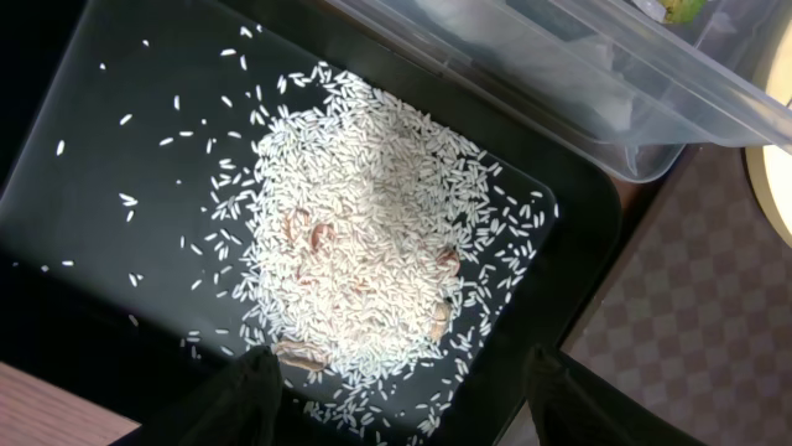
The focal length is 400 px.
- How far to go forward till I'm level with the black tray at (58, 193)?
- 11.0 centimeters.
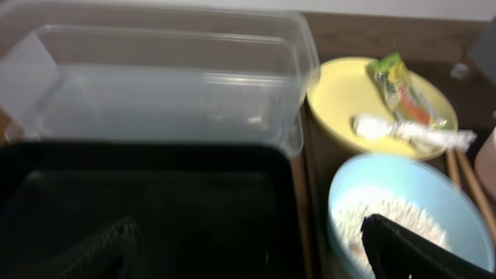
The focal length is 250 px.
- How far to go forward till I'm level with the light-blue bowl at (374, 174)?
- 13.5 centimeters.
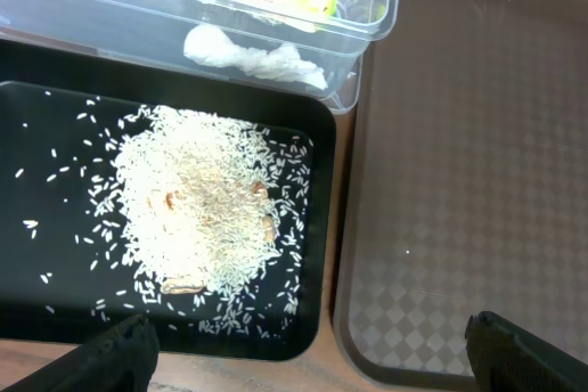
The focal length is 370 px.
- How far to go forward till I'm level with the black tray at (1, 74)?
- 21.5 centimeters.
